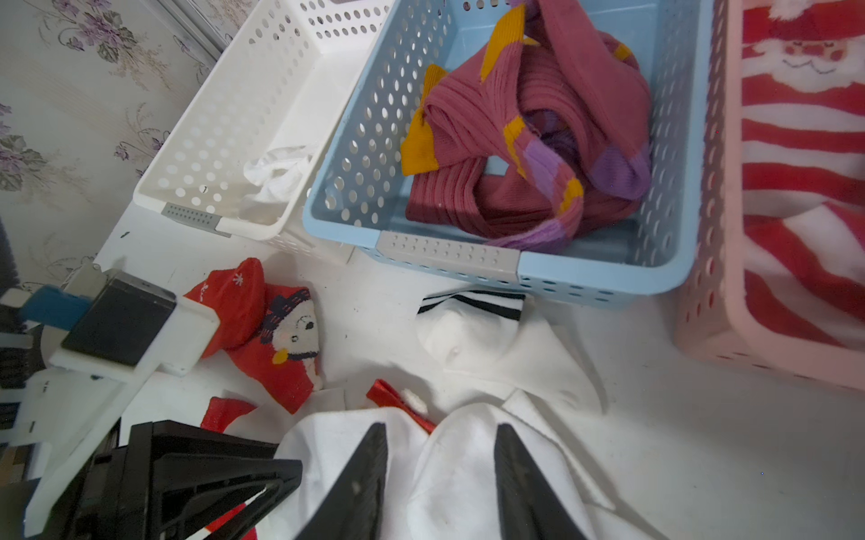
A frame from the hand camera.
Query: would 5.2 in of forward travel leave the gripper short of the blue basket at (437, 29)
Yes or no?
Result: yes
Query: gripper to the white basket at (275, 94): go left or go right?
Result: left
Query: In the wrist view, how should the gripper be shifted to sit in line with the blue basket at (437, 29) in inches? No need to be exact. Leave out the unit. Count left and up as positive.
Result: 0, 6
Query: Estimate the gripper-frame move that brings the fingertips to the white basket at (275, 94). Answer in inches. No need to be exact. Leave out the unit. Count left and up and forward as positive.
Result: 8, 4, 14
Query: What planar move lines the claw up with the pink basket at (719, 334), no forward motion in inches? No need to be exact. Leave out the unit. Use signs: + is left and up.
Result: -5, 0
